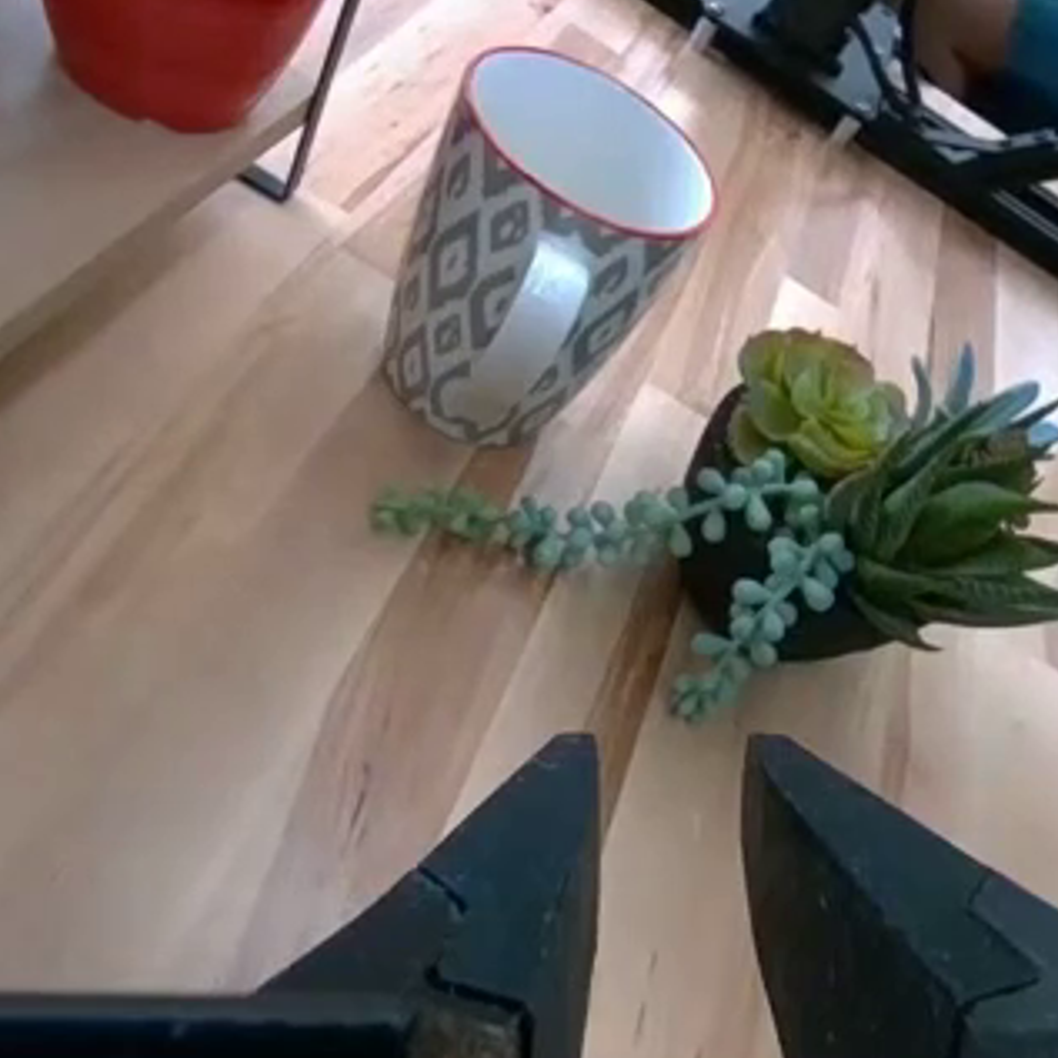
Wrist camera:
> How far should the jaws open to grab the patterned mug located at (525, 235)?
Around 7.5 cm
